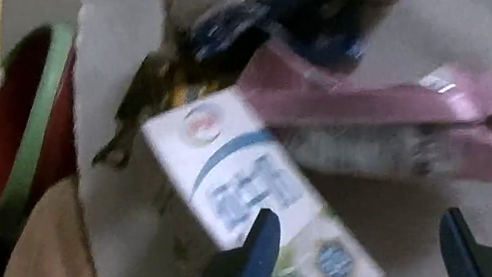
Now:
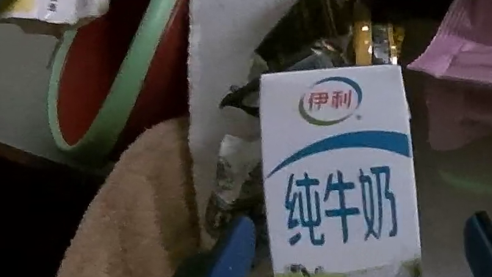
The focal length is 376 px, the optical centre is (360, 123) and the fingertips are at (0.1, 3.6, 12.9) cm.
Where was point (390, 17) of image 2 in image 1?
[204, 75]
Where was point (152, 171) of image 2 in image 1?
[56, 220]
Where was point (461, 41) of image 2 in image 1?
[249, 89]
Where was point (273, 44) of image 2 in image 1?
[125, 109]
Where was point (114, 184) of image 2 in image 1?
[29, 234]
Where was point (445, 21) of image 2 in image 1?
[244, 72]
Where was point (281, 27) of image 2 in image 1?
[129, 95]
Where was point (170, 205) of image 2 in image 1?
[71, 248]
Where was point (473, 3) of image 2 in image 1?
[261, 56]
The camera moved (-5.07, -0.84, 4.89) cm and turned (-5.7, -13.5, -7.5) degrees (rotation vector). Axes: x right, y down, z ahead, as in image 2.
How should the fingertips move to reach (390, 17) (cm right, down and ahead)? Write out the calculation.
Same point in image 1: (204, 75)
Lens distortion: too large to triangulate
Depth ≈ 16.6 cm
Right of the camera = (x - centre x) * depth / focal length = (390 - 360) * 16.6 / 376 = 1.3 cm
Down from the camera = (y - centre y) * depth / focal length = (17 - 123) * 16.6 / 376 = -4.7 cm
Offset = (right, down, depth) - fingertips = (1.3, -4.7, 16.6) - (0.1, 3.6, 12.9) = (1.2, -8.3, 3.7) cm
Between the fingers? no
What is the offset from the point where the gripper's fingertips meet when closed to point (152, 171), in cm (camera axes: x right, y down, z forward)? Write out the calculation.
Same point in image 1: (56, 220)
Lens distortion: too large to triangulate
Depth ≈ 22.6 cm
Right of the camera ≈ -14.1 cm
Down from the camera ≈ 3.3 cm
Offset = (right, down, depth) - fingertips = (-14.1, 3.3, 22.6) - (0.1, 3.6, 12.9) = (-14.2, -0.3, 9.7) cm
Between the fingers? no
